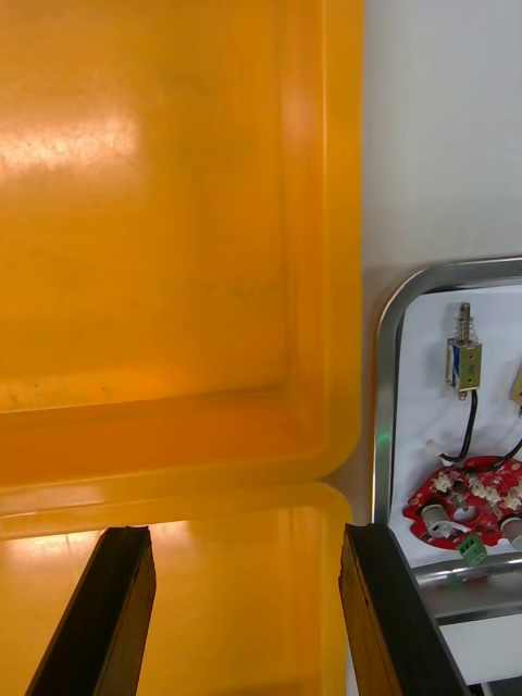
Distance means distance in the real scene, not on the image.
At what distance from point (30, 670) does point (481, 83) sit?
476 millimetres

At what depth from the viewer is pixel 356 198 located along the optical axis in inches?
6.50

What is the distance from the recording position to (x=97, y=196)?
8.49 inches

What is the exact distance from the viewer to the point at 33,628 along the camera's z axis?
29.6 cm

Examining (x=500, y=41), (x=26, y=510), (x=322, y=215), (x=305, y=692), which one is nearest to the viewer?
(x=322, y=215)

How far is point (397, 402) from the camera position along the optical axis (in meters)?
0.270

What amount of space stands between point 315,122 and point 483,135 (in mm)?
124

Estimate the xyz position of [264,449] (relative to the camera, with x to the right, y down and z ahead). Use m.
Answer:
(0.007, 0.054, 0.204)

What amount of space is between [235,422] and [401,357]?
0.362 ft

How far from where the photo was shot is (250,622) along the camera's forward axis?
31.7cm

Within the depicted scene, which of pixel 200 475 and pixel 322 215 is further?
pixel 200 475

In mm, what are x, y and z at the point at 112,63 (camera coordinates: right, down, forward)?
(-65, -129, 199)

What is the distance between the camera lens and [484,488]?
282mm

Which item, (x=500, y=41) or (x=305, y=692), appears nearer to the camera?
(x=500, y=41)

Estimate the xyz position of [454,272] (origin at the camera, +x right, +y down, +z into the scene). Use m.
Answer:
(0.105, -0.033, 0.219)

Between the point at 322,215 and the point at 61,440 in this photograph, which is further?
the point at 61,440

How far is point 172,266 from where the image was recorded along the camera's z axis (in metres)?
0.231

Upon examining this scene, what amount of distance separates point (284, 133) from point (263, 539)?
255 mm

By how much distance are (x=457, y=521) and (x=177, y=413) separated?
0.217 m

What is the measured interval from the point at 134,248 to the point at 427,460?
0.231 m

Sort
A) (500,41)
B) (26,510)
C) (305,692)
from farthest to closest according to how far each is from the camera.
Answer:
(305,692) → (500,41) → (26,510)

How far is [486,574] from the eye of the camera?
1.038ft

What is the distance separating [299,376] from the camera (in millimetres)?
238
